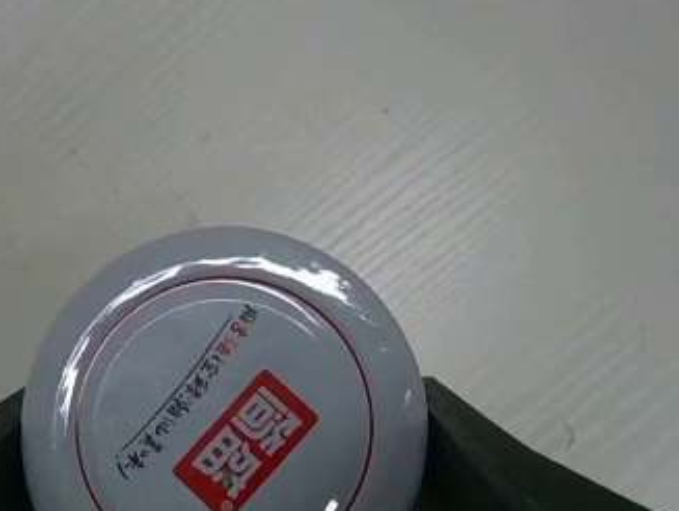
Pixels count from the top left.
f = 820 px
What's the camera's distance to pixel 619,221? 9.0 in
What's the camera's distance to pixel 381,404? 4.6 in
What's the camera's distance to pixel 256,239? 4.9 in
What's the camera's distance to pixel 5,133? 9.0 in
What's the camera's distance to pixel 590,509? 3.4 in
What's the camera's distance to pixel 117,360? 4.6 in
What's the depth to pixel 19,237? 8.7 in
